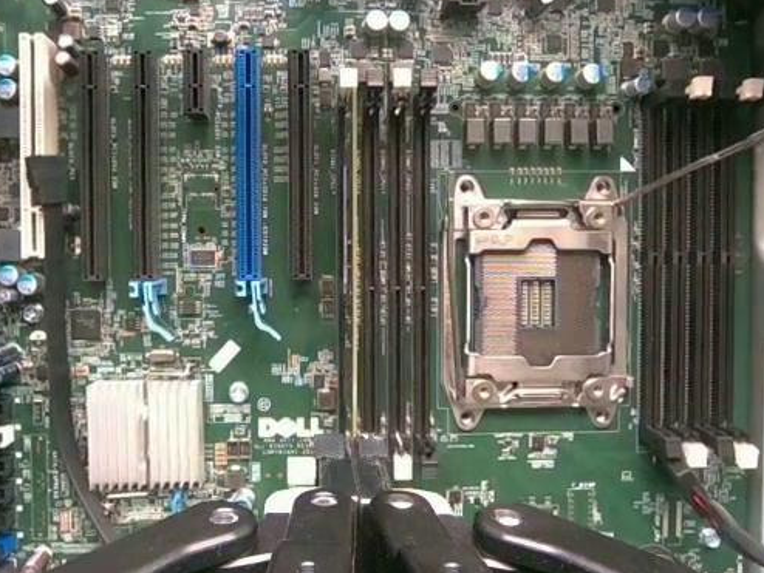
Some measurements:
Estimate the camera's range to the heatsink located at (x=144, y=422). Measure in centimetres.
Looks like 24.3 cm.
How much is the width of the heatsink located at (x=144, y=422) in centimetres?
4.6 cm or so.
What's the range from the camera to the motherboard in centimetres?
Depth: 25.1 cm.
